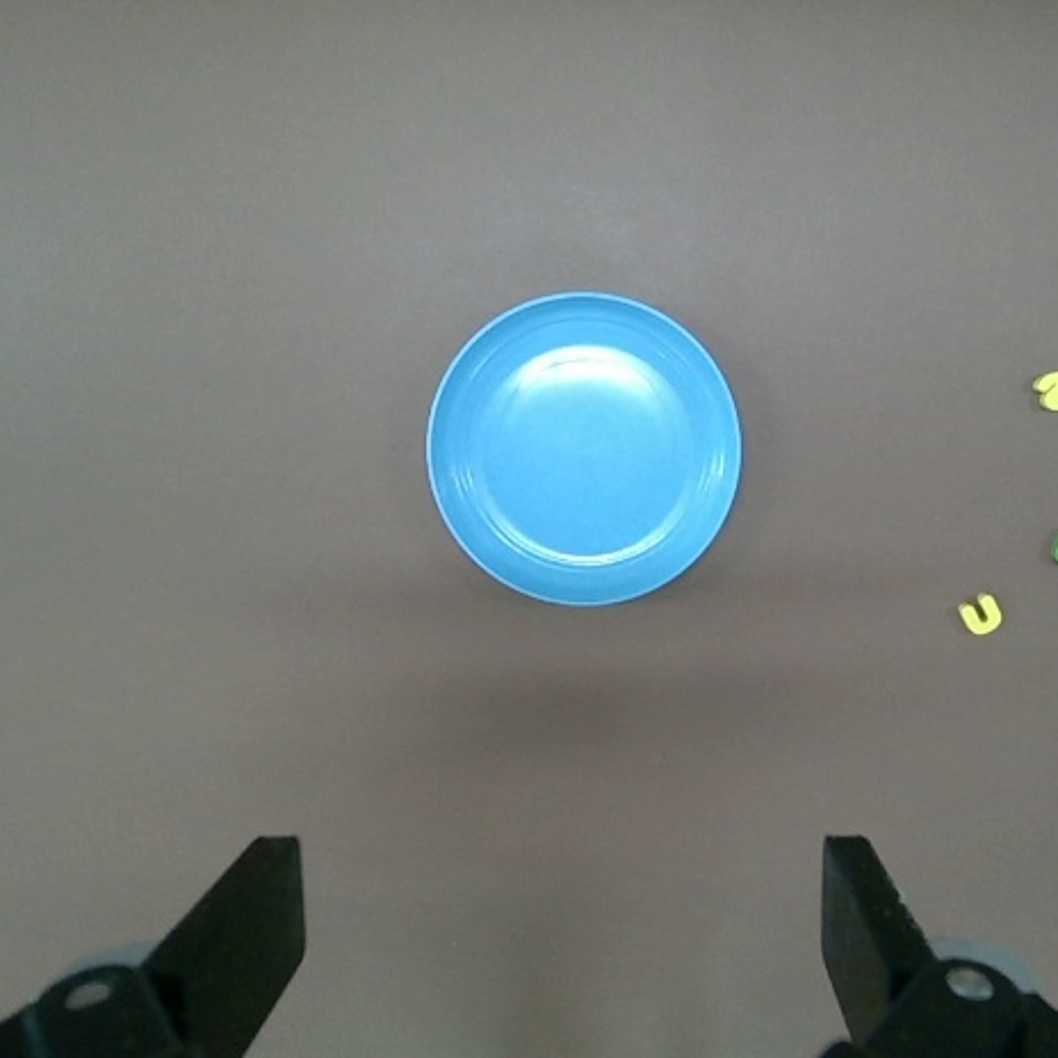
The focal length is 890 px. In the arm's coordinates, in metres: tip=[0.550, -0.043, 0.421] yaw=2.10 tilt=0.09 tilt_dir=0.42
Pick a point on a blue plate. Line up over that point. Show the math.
Blue plate: at (584, 425)
Where the gripper would land: (611, 500)
Gap right in the picture ≈ -0.016 m
Gap up in the picture ≈ 0.050 m
Picture right, in the arm's axes = (cos(yaw), sin(yaw)) = (cos(2.10), sin(2.10)) = (-0.505, 0.863)
Picture up, in the arm's axes = (-sin(yaw), cos(yaw)) = (-0.863, -0.505)
Move = gap right × picture right + gap up × picture up = -0.016 × (-0.505, 0.863) + 0.050 × (-0.863, -0.505) = (-0.035, -0.039) m
Target = tip + move = (0.550, -0.043) + (-0.035, -0.039) = (0.515, -0.082) m
Distance to move = √((-0.035)² + (-0.039)²) = 0.052 m
Lined up to begin with (within 0.02 m)? 0.052 ≥ 0.02, so no
